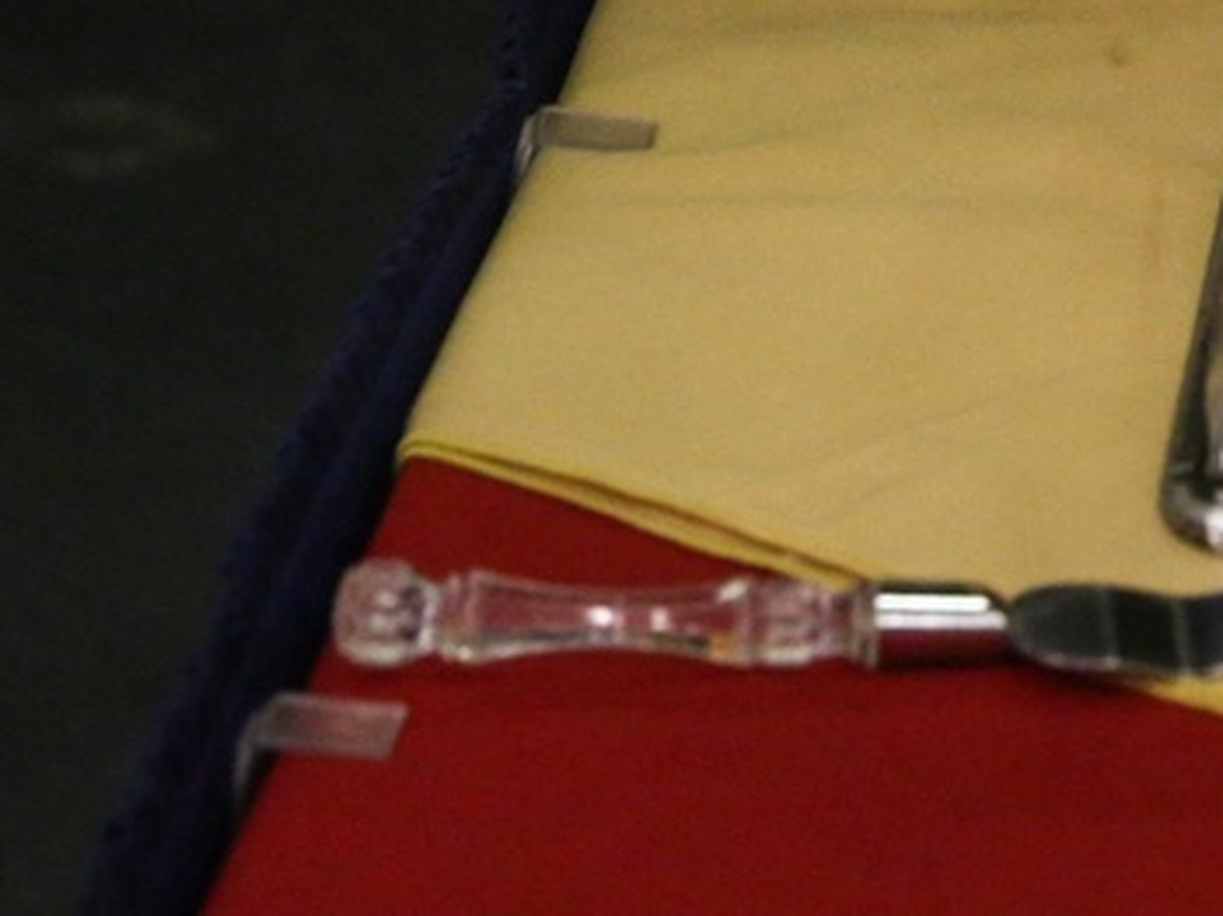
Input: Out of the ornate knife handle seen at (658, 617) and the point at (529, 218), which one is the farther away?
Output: The point at (529, 218).
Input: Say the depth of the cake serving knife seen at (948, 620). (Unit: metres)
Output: 1.304 metres.
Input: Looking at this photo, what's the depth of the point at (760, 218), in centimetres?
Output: 152.1 centimetres.
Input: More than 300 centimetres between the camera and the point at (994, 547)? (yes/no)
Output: No.
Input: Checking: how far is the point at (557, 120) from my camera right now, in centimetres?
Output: 158.1 centimetres.
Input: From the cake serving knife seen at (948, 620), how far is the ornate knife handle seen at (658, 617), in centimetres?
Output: 5.9 centimetres.
